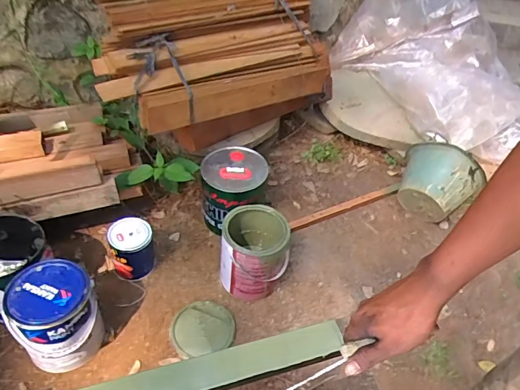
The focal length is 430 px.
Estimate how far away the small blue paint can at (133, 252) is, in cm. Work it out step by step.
Endpoints: (130, 216), (130, 280)
Real size ≈ 16.6 cm
Apparent size = 280 - 216 = 64 px
Distance from the camera = focal length × real size / apparent size = 430 × 16.6 / 64 = 111.5 cm
